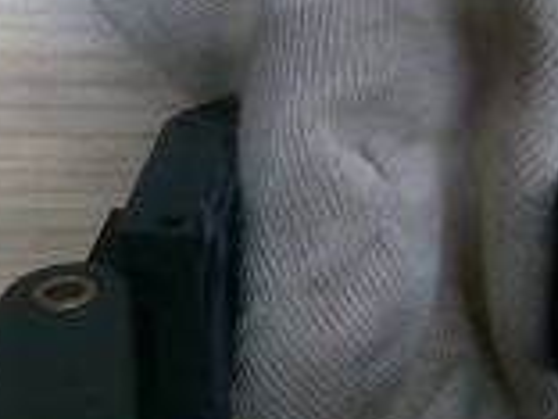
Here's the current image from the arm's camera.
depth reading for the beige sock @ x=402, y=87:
3.3 in
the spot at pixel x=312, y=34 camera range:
3.2 in
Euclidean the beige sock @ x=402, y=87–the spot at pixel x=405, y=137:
0.2 in
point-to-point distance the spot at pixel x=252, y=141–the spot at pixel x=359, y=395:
1.2 in
